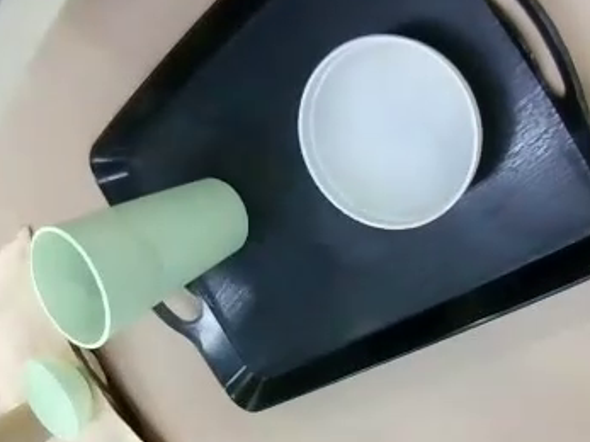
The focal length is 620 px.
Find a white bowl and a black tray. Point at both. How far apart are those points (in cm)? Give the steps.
White bowl: pixel (390, 130), depth: about 38.2 cm
Black tray: pixel (551, 240), depth: about 37.2 cm
Gap across the image: about 12.4 cm
Depth gap = 38.2 - 37.2 = 1.0 cm
Total distance = sqrt(gap across the image^2 + depth gap^2) = sqrt(12.4^2 + 1.0^2) = 12.4 cm
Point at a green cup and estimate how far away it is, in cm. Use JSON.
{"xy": [133, 272], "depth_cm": 38.0}
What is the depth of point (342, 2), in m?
0.38
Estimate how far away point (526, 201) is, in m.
0.37
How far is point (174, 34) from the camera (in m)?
0.46
